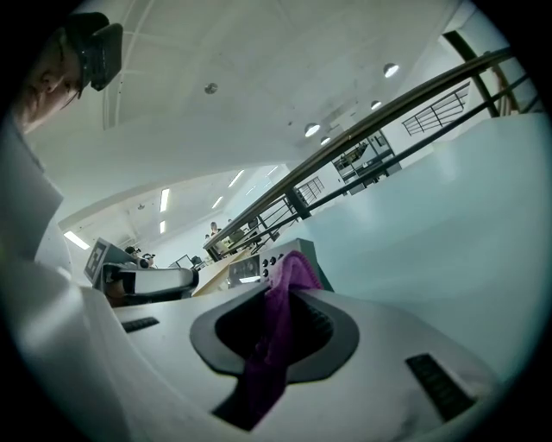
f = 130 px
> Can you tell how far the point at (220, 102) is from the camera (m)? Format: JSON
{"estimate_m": 2.046}
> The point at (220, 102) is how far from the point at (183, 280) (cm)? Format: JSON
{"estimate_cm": 331.9}
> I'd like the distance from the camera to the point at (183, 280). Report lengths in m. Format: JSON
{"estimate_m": 0.125}
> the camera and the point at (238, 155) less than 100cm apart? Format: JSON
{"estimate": false}
